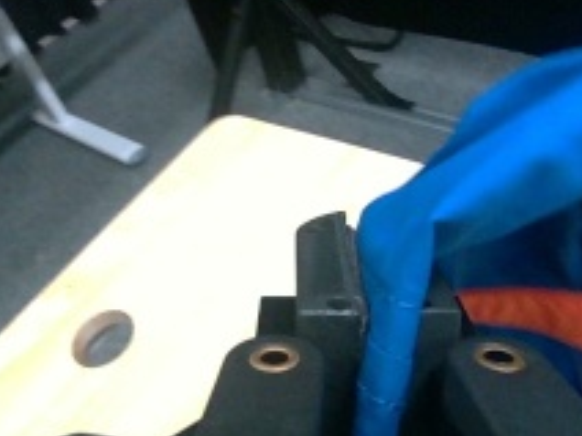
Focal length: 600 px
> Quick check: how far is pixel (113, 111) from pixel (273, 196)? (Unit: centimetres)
Just about 144.3 cm.
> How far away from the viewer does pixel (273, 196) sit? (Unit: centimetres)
About 50.5 cm.
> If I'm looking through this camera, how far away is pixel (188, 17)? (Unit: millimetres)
Looks like 2127 mm.
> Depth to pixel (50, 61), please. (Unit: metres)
It's 2.154 m away.
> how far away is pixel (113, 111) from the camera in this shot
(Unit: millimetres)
It's 1817 mm away.
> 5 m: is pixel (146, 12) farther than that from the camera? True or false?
false
